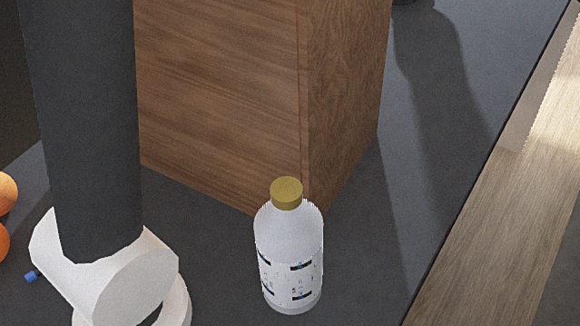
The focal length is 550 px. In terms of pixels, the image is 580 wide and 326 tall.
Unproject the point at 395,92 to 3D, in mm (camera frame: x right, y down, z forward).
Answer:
(164, -110, 844)

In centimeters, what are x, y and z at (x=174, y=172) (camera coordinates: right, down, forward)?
(-15.3, 1.2, 72.8)

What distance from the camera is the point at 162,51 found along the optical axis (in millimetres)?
554

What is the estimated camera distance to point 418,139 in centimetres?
77.8

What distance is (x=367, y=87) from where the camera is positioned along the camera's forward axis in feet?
2.163

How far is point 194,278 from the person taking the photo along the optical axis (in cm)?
64.8

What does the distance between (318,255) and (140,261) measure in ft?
0.571

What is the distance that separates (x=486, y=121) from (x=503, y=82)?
97mm

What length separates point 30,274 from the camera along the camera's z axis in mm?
646

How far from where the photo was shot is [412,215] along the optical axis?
2.278 feet

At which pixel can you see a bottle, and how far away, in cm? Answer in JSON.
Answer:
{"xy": [290, 248], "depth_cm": 51.6}

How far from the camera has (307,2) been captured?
421 mm

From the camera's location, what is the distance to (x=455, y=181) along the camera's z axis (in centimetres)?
72.8

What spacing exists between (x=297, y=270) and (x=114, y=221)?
0.611 ft
